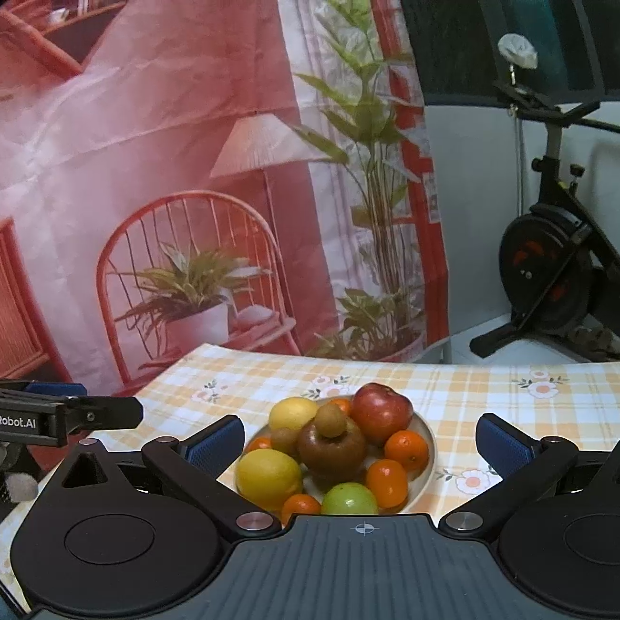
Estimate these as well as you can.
<question>Sweeping across the image from its right edge, which of the black exercise bike at (x=552, y=281) or the green fruit at (x=348, y=498) would the gripper draw level with first?</question>
<answer>The black exercise bike.</answer>
<question>To push the black exercise bike at (x=552, y=281) closer to the small brown fruit at (x=330, y=418), which way in the camera image should the gripper shove it, right or left?</question>
<answer>Left.</answer>
